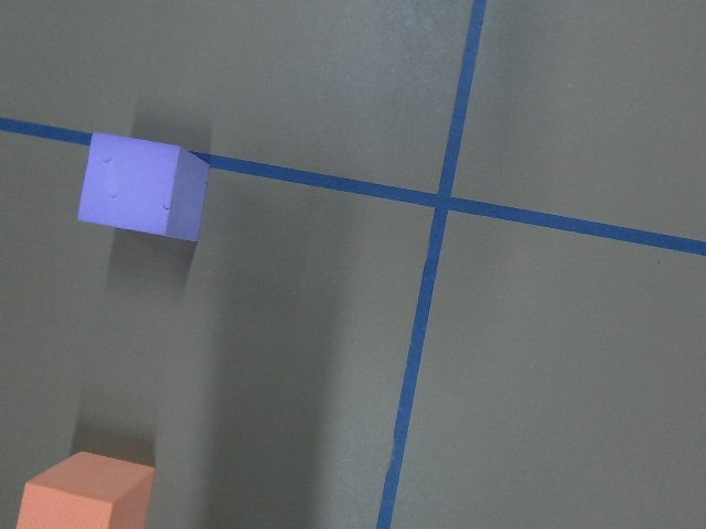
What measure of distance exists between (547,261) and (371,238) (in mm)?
133

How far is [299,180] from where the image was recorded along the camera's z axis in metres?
0.392

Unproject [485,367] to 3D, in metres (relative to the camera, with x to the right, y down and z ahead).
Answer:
(0.099, 0.079, 0.381)

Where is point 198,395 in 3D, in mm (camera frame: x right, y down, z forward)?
(-119, 102, 390)

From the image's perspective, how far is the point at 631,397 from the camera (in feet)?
1.233

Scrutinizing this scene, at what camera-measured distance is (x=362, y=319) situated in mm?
386

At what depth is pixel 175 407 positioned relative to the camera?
0.390 m

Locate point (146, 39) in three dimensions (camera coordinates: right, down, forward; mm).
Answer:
(-164, -177, 402)

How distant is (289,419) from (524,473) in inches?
7.07

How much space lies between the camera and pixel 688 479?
14.64 inches

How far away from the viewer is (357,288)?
38.7 cm

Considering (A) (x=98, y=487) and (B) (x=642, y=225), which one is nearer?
(A) (x=98, y=487)

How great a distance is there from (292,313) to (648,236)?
0.893 feet

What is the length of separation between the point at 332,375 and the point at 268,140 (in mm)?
187

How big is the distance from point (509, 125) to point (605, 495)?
28.5cm

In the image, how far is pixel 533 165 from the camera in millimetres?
385

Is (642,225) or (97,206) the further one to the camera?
(642,225)

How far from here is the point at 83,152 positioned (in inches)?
15.77

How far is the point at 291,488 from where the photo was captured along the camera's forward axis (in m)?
0.384

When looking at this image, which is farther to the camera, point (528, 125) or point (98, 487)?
point (528, 125)

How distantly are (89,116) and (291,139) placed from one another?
16.2 cm
